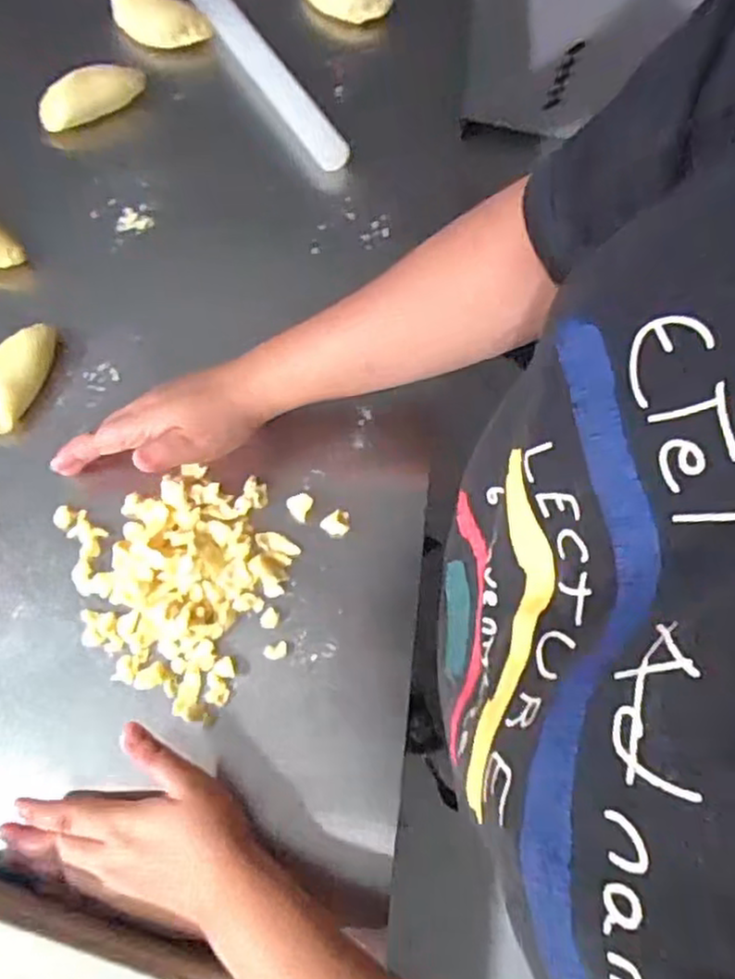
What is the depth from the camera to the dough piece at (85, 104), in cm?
58.1
